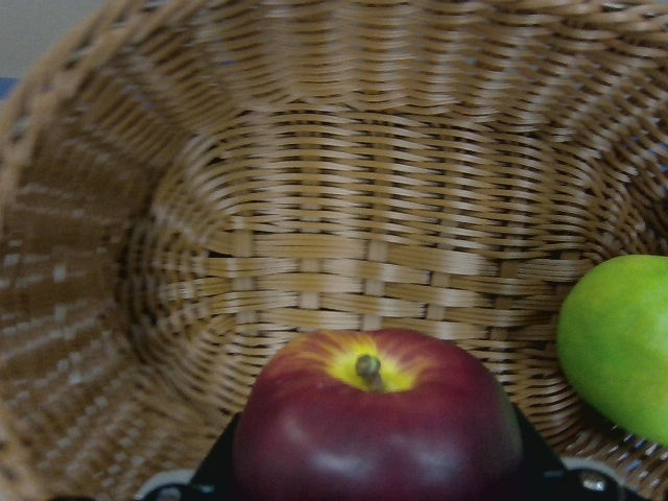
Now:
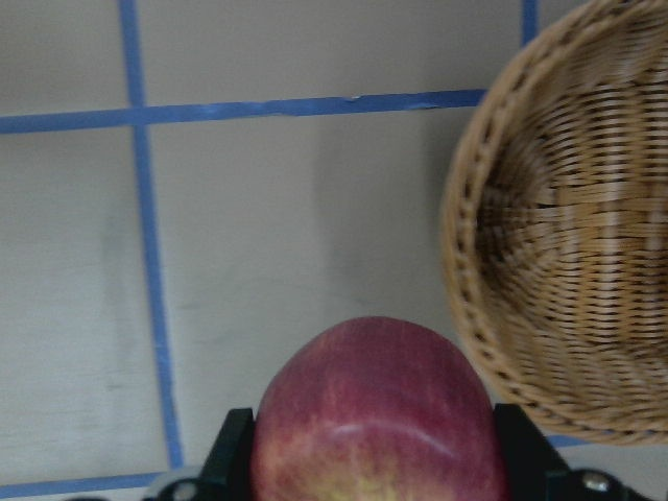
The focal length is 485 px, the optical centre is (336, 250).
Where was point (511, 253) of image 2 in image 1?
[168, 315]
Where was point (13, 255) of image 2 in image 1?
out of view
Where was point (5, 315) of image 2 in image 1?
out of view
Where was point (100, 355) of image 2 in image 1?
out of view
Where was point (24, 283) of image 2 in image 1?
out of view
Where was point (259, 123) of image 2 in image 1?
out of view
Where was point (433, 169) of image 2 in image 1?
hidden
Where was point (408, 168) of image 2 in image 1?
hidden
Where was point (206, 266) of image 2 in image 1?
out of view
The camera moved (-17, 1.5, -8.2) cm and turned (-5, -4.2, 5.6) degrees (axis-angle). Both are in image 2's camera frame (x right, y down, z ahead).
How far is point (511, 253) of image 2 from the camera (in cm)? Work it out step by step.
Match in image 1: (168, 315)
Lens distortion: small
Without the rotation = (168, 315) rotated by (5, 4.2, -5.6) degrees = (213, 285)
Shift in x = 213 - 511 = -298 px
Pixels from centre = 213 - 336 = -123 px
Depth = (focal length * move right - pixels from centre * move ahead) / shift = (485 * (-17) - (-123) * (-8.2)) / (-298) = (-8245 - 1008.6) / (-298) = -9253.6 / (-298) = 31.1 cm
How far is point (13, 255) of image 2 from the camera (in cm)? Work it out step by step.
Match in image 1: out of view, so can't triangulate
Depth by eye: about 29.6 cm
